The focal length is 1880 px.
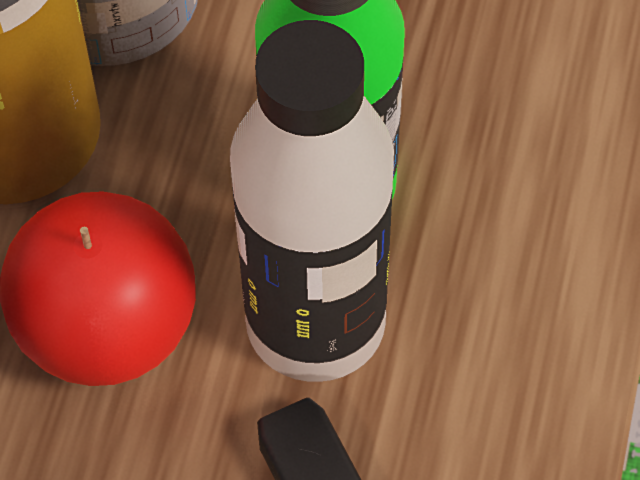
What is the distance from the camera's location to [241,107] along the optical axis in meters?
0.69

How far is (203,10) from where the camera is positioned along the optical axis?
71.3cm

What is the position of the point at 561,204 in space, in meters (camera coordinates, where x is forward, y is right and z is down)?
(0.671, 0.086, -0.013)

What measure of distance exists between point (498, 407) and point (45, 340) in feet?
0.50

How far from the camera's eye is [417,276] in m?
0.66

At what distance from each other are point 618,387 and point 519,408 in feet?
0.11

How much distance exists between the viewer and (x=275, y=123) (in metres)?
0.52

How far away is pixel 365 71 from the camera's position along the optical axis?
58.2 cm

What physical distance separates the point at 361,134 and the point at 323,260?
0.05m

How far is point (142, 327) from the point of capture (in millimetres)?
598

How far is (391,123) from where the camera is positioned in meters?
0.62

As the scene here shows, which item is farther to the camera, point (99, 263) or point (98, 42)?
point (98, 42)

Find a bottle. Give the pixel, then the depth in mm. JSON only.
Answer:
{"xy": [313, 205], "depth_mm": 538}

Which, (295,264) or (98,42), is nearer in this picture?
(295,264)

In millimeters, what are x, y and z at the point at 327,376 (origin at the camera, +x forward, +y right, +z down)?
(636, 3, 46)

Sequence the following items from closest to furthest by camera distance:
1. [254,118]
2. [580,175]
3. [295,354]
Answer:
1. [254,118]
2. [295,354]
3. [580,175]

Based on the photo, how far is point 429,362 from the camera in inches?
25.26

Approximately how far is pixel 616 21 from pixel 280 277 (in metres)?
0.20
